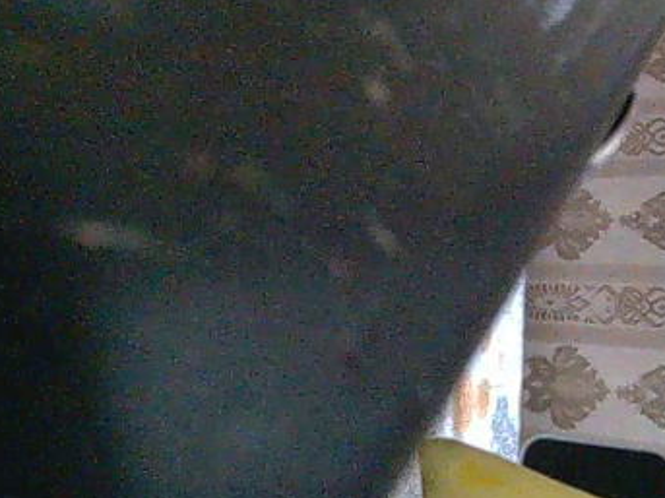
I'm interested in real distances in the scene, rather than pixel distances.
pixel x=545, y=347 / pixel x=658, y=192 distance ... 0.160 m
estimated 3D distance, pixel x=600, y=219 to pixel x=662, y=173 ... 0.063 m
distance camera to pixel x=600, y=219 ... 0.630 m
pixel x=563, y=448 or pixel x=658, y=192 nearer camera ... pixel x=563, y=448
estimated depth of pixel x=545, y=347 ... 0.642 m
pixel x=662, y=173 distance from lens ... 0.609 m
